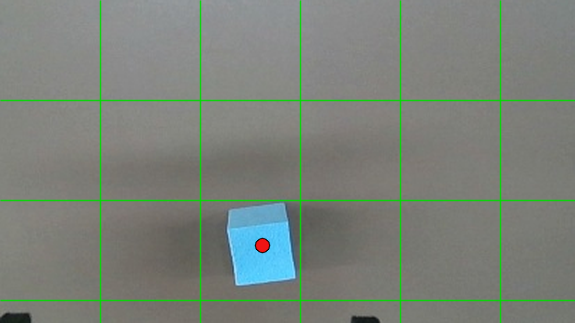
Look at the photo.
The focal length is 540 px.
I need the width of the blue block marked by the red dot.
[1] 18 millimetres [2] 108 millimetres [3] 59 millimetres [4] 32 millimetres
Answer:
3
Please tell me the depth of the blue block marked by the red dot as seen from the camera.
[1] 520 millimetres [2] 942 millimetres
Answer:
1
